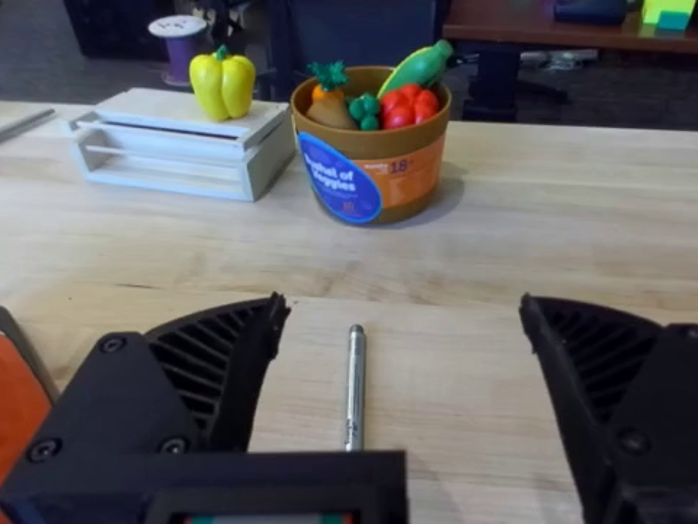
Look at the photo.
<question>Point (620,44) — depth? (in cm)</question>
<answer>roughly 132.9 centimetres</answer>
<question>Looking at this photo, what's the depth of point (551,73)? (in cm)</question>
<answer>roughly 264.8 centimetres</answer>
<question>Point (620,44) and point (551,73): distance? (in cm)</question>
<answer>roughly 141.9 centimetres</answer>
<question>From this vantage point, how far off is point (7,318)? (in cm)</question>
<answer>roughly 39.0 centimetres</answer>
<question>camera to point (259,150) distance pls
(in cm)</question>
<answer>roughly 50.7 centimetres</answer>
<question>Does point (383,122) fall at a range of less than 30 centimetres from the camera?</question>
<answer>no</answer>
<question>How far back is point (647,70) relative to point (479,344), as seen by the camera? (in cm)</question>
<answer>roughly 229.4 centimetres</answer>
